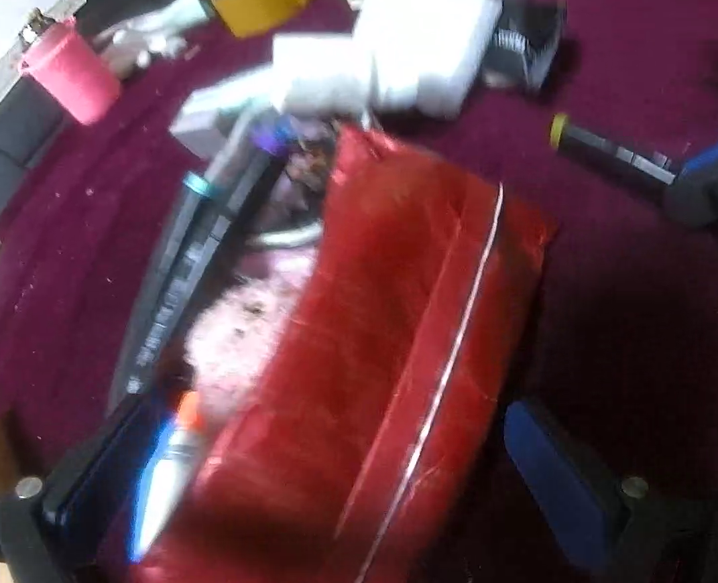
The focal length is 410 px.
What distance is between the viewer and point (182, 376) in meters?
0.121

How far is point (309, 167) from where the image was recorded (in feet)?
0.501

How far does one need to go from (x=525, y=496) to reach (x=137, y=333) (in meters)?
0.142

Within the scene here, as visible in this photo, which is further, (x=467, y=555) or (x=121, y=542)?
(x=121, y=542)

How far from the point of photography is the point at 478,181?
0.120m

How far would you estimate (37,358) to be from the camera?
23.4cm

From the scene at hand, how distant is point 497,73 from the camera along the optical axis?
17.1 centimetres

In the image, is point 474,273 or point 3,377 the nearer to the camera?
point 474,273

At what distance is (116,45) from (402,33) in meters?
0.464

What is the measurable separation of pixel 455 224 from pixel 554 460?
68 millimetres

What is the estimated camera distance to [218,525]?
3.30 inches

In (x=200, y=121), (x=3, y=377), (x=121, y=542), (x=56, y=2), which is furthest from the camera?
(x=56, y=2)

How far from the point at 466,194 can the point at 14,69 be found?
1.726 m

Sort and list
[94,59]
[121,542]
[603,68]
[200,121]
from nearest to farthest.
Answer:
1. [121,542]
2. [603,68]
3. [200,121]
4. [94,59]

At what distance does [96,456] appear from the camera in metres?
0.072

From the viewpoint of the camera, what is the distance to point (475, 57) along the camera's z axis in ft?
0.542

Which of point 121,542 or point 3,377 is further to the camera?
point 3,377

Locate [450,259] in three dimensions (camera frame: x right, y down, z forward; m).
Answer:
(0.025, -0.009, 0.110)

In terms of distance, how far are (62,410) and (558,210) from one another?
286mm

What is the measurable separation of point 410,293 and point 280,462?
53 mm

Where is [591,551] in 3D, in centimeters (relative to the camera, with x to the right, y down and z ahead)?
(4.6, 5.1, 5.9)

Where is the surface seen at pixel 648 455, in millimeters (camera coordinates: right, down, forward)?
(90, 51, 97)

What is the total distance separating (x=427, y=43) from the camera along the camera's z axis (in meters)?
0.172
